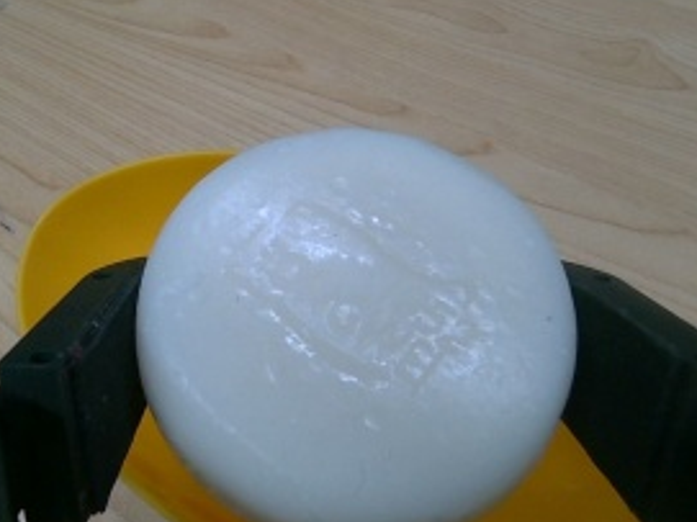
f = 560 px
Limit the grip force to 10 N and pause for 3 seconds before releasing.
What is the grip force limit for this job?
10 N
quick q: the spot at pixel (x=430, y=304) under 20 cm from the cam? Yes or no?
Yes.
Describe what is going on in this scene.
A rounded, glossy white object that looks like a bar of soap sits between two black gripper jaws. Beneath it is a yellow dish on a light wood-grain surface.
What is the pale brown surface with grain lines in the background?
A wood-grain tabletop
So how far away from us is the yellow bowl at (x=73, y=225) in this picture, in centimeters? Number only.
12.1
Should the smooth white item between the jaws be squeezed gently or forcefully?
Gently
